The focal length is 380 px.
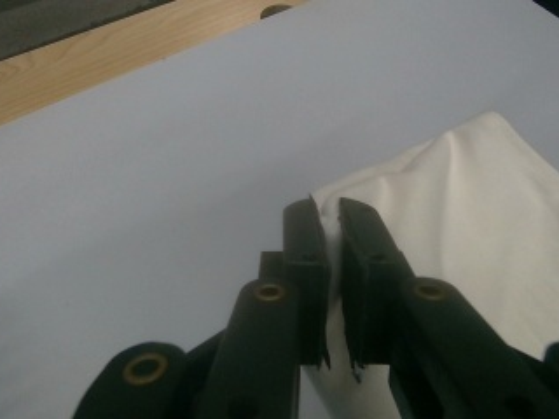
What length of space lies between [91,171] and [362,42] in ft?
0.89

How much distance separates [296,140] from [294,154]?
0.01 meters

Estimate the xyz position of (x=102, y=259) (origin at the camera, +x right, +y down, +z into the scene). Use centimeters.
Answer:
(-11.3, 3.2, 24.4)

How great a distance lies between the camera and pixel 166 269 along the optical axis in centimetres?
24.3

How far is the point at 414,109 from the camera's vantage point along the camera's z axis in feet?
1.08

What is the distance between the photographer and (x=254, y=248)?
0.834 feet

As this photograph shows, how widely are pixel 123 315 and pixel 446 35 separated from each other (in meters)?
0.39

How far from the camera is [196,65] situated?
33.3cm

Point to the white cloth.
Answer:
[479, 229]

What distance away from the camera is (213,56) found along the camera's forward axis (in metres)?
0.34

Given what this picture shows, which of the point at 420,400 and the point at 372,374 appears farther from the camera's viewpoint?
the point at 372,374

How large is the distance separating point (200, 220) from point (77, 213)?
82 millimetres

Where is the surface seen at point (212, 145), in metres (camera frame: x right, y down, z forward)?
(-0.051, -0.049, 0.293)

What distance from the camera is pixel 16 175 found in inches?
10.55

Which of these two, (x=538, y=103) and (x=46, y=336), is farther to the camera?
(x=538, y=103)

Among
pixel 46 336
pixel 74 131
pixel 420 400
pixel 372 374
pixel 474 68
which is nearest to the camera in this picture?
pixel 420 400

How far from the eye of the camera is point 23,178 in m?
0.27

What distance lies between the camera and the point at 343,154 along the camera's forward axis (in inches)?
11.73
